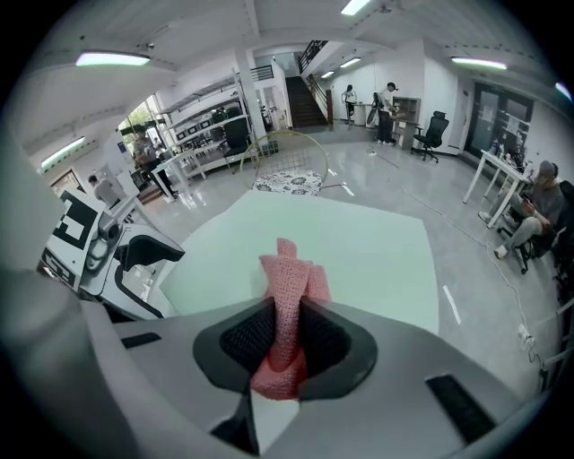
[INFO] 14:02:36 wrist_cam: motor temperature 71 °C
<question>When you look at this photo, can you tell me which of the two, point (290,198) or point (211,139), is positioned farther away from the camera that took it?</question>
<answer>Between point (290,198) and point (211,139), the greater distance from the camera belongs to point (211,139).</answer>
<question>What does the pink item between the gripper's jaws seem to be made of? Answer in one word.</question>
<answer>Fabric</answer>
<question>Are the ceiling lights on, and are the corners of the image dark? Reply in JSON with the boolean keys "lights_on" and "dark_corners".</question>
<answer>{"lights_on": true, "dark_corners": true}</answer>
<question>I'm wondering how far the pink cloth at (289,309) is from point (290,198).</question>
<answer>In the real scene, point (290,198) and the pink cloth at (289,309) are separated by 0.6 feet, point to point.</answer>
<question>Please report the distance between the lens and the pink cloth at (289,309).</question>
<answer>From the viewpoint of this photo, the pink cloth at (289,309) is 0.3 feet away.</answer>
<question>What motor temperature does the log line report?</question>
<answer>The log line reports a motor temperature of 71 °C.</answer>
<question>Out of the spot at (359,242) and point (393,142), which is closer in?</question>
<answer>In the comparison between the spot at (359,242) and point (393,142), the closer to the camera is the spot at (359,242).</answer>
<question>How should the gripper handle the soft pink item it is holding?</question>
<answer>Keep a gentle but steady grip on it and move slowly so it doesn't slip or snag.</answer>
